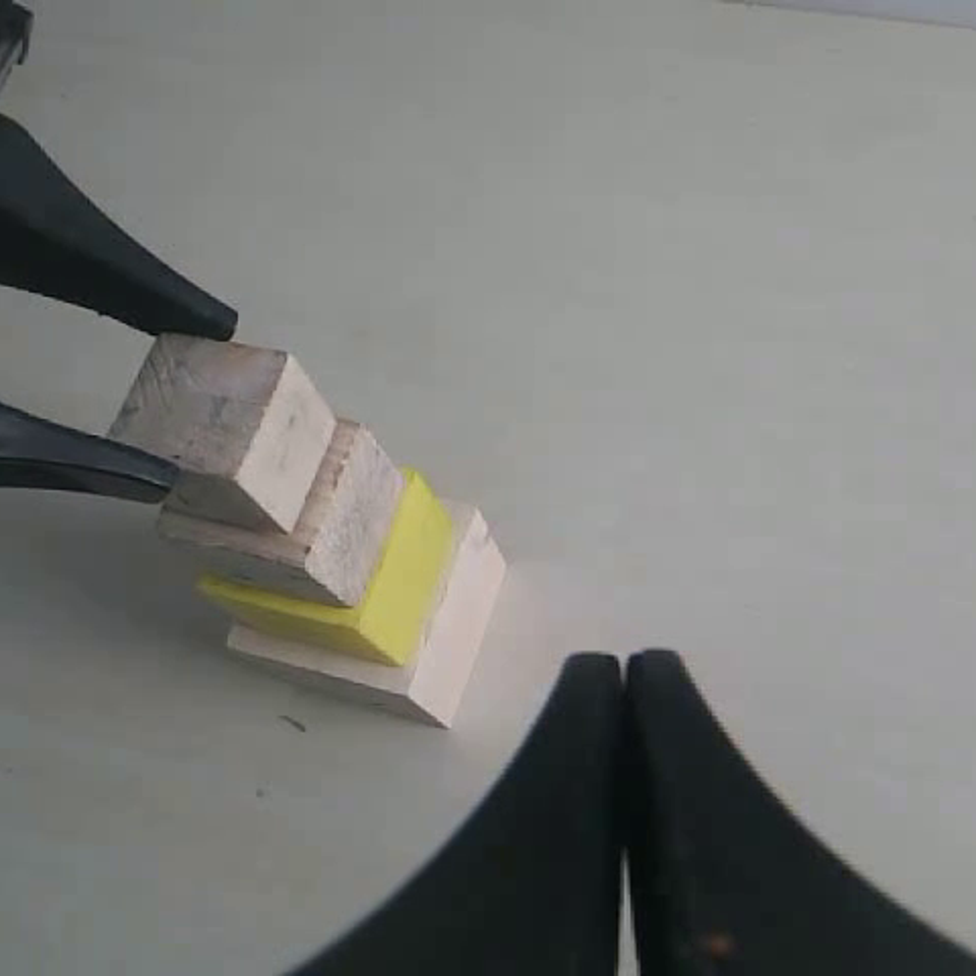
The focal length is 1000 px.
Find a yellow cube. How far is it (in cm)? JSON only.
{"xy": [381, 629], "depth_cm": 35.8}
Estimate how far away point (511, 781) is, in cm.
8.8
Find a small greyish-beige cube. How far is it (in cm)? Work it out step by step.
Position in the image: (232, 411)
Edge pixels: (201, 518), (241, 345)
Span in the image = √((241 − 201)² + (518 − 345)²) = 178 px
True span ≈ 5.3 cm
Distance from the camera = focal length × true span / span in the image = 1000 × 5.3 / 178 = 29.8 cm
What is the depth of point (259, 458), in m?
0.28
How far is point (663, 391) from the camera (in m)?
0.52
